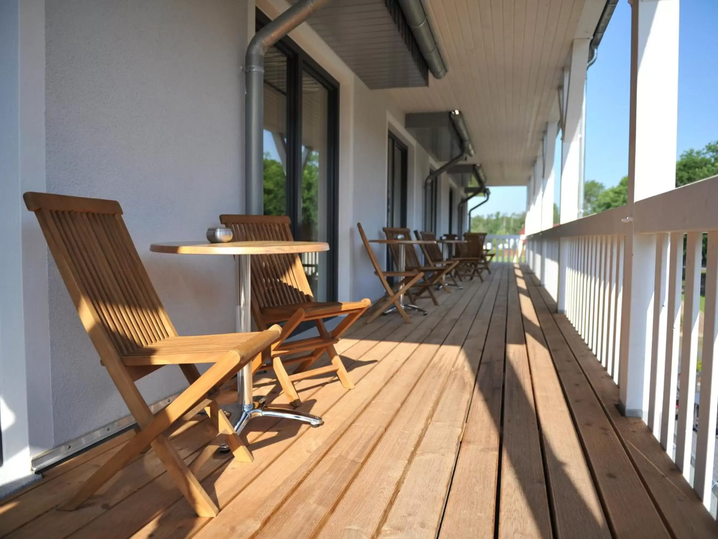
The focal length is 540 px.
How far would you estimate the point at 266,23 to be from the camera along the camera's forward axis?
3408mm

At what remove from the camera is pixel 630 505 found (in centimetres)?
141

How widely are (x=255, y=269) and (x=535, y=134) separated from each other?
7.63 m

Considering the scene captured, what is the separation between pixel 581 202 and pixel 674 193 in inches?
146

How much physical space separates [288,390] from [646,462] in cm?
130

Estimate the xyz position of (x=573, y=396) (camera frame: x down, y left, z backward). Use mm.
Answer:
(559, -945, -2376)

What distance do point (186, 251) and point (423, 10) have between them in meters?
2.81

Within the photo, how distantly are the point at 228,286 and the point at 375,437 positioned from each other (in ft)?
4.10

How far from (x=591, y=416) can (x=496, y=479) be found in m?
0.75

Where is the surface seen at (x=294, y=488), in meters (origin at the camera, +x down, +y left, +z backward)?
(0.61, 0.18, -1.50)

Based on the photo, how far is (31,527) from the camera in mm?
1302

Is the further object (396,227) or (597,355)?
(396,227)

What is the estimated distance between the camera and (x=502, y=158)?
38.7ft

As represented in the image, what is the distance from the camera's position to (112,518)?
135 centimetres

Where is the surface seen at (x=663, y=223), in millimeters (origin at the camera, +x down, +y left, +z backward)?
(-144, -959, -1696)

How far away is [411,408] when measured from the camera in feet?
7.24

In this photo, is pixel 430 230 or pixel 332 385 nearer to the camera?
pixel 332 385

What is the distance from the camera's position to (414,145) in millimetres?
8181

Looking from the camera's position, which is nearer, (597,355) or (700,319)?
(597,355)

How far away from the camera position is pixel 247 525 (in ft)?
4.30

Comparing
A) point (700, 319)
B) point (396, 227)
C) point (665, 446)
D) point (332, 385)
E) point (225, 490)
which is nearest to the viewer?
point (225, 490)

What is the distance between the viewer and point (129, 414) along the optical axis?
2.01 meters

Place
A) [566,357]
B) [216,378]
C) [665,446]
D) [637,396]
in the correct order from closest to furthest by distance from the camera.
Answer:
[216,378]
[665,446]
[637,396]
[566,357]
